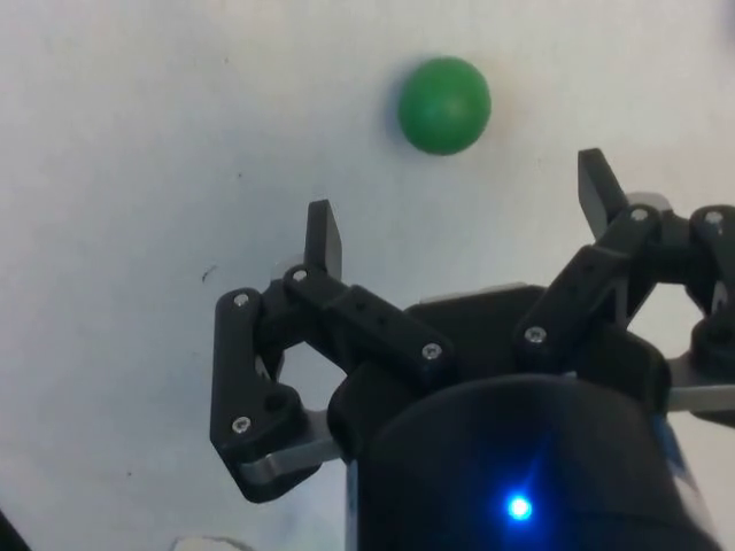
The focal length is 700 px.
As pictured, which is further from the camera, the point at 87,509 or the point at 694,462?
the point at 87,509

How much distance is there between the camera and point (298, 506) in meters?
0.56

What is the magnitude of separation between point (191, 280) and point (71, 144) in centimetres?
9.8

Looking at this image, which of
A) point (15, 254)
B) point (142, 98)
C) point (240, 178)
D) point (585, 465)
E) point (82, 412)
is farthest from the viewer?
point (82, 412)

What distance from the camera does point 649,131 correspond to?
34.7cm

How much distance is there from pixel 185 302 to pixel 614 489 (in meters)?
0.35

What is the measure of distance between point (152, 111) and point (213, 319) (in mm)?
137

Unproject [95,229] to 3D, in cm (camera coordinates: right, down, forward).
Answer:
(-15.1, -3.3, 38.8)

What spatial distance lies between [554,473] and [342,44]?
259 millimetres

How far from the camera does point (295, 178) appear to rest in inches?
14.36

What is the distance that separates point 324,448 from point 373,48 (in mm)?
224

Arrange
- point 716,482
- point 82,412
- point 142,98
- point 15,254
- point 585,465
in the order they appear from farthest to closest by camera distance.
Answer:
1. point 716,482
2. point 82,412
3. point 15,254
4. point 142,98
5. point 585,465

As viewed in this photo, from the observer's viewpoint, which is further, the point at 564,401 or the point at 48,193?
the point at 48,193

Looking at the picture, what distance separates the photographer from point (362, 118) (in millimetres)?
343

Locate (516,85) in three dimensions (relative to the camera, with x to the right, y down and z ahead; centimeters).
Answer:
(6.9, -9.6, 33.2)

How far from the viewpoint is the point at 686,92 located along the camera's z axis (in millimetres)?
334

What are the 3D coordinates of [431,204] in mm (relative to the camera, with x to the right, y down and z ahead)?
(33, -45, 374)

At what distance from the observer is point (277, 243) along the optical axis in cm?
39.1

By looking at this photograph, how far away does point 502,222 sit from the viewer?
0.38m

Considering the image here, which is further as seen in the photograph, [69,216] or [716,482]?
[716,482]

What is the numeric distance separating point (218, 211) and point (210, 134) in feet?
0.15

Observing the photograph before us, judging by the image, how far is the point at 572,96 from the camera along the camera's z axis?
13.20 inches

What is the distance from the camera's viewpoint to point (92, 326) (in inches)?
17.08
